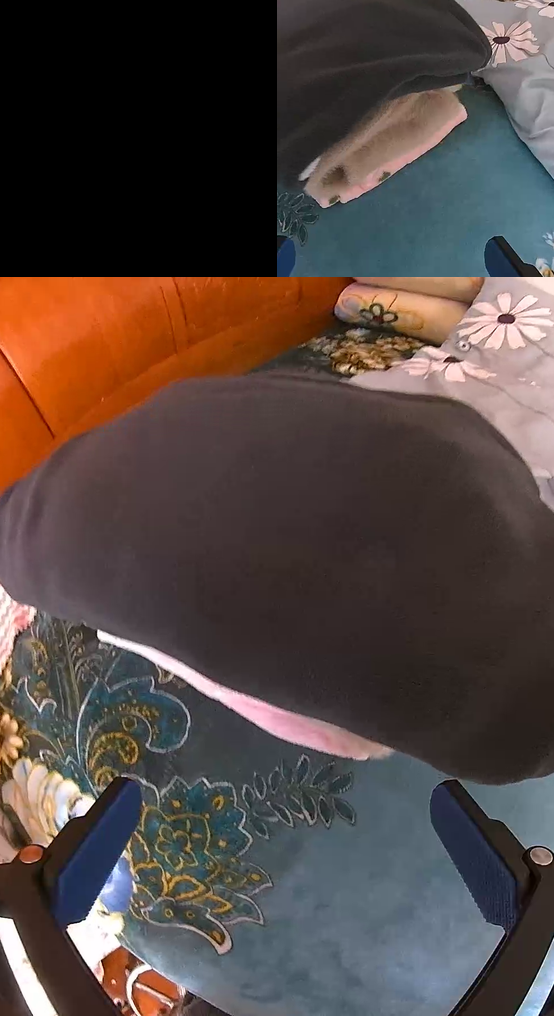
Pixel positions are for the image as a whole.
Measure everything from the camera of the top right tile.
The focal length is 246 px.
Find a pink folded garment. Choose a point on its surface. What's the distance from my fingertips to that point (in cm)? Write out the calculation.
Where the fingertips would meet: at (389, 235), depth ≈ 12.9 cm
Pink folded garment: at (389, 143), depth ≈ 29.3 cm
Forward = object depth - fingertip depth = 29.3 - 12.9 = 16.4 cm
Right of the fingertips ≈ 0.2 cm
Down from the fingertips ≈ -6.6 cm
Distance = √(forward² + right² + down²) = √(16.4² + 0.2² + (-6.6)²) = 17.7 cm
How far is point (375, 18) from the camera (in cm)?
16.7
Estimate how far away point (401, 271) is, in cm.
25.6
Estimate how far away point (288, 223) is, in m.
0.296
